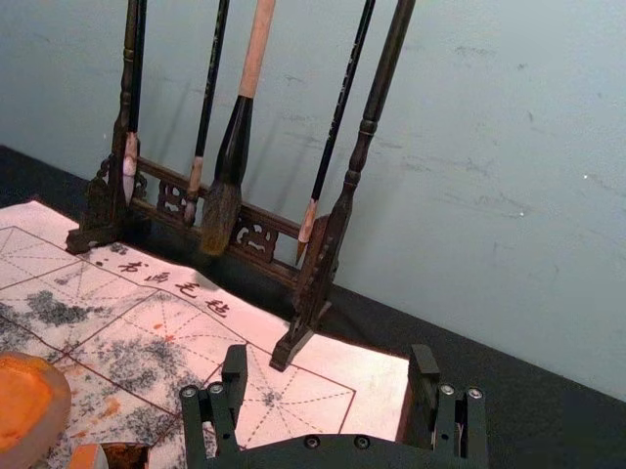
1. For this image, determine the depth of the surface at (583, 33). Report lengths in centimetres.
Maybe 33.6 centimetres.
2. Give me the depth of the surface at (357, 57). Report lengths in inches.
It's 10.7 inches away.
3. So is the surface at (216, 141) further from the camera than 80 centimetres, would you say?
no
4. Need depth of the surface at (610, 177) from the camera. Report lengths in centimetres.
I'd estimate 35.5 centimetres.
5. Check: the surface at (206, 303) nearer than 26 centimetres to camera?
no
